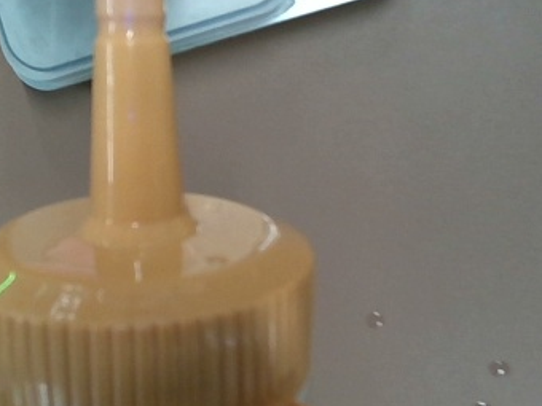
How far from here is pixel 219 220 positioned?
0.289 metres

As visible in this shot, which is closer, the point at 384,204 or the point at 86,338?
the point at 86,338

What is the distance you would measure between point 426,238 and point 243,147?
0.349 ft

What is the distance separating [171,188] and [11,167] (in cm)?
16.1

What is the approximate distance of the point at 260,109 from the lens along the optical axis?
0.324 metres

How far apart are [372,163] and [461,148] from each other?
1.73 inches

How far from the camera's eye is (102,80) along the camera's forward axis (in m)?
0.185

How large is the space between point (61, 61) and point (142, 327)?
0.254m

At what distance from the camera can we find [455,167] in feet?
1.057

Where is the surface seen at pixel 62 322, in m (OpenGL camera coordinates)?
(-0.024, -0.014, -0.067)

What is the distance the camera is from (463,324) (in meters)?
0.335

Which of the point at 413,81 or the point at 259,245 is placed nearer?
the point at 259,245

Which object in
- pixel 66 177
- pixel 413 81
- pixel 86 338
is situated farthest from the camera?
pixel 66 177

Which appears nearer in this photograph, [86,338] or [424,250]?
[86,338]

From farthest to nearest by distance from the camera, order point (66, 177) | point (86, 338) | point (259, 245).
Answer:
1. point (66, 177)
2. point (259, 245)
3. point (86, 338)

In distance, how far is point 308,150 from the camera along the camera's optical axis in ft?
1.069

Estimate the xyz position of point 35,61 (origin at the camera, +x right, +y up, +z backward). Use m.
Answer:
(-0.114, 0.069, -0.292)

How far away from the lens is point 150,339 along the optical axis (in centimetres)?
6.7

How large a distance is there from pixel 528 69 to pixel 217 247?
0.570ft

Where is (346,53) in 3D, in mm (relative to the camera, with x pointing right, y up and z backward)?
(37, 74, -317)

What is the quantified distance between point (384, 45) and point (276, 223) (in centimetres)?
10.3

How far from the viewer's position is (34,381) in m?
0.069

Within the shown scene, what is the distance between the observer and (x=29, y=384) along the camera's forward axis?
2.72 inches
